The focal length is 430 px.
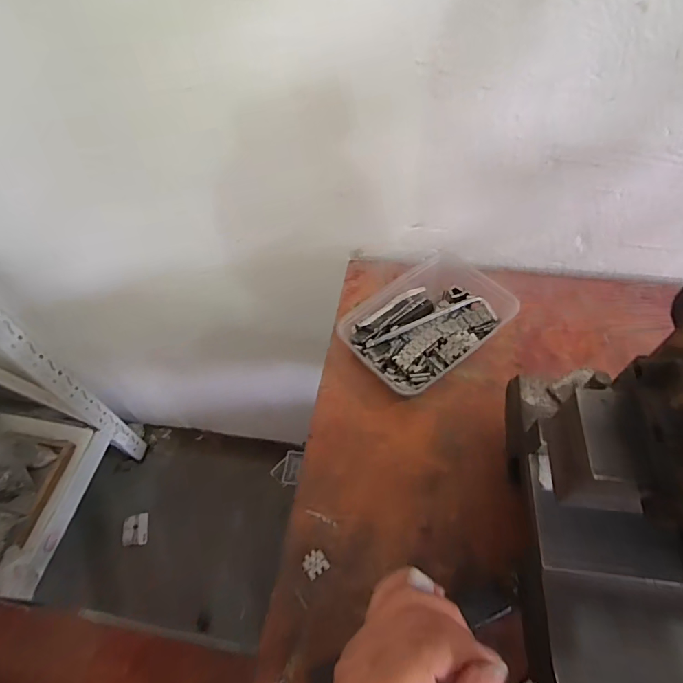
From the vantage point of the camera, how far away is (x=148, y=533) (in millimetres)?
1066

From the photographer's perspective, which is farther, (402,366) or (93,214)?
(93,214)

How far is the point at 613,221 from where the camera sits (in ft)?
1.51

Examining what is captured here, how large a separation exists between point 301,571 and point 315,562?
0.01m

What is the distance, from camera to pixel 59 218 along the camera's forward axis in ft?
1.98

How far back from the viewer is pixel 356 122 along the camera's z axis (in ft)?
1.40

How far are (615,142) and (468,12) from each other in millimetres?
182

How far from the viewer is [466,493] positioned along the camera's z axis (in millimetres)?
374

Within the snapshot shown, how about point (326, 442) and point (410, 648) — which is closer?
point (410, 648)

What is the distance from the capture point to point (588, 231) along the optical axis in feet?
1.56

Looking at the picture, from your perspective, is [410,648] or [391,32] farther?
[391,32]

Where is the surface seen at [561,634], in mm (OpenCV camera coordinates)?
(125, 166, 245)

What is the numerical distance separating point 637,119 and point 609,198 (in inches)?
3.14

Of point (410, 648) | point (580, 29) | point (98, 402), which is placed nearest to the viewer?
point (410, 648)

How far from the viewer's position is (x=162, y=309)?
824 millimetres

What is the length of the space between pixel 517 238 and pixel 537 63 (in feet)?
0.61

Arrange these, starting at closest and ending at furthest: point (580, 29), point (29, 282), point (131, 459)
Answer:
point (580, 29) < point (29, 282) < point (131, 459)

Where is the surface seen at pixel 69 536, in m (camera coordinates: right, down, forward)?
(-0.626, 0.449, 0.993)

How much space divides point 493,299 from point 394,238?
141mm

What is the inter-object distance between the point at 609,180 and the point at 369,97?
0.814ft

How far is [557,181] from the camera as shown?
0.43m

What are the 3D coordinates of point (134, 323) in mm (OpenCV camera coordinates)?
(-407, -34, 850)

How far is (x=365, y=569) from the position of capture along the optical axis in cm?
34.5
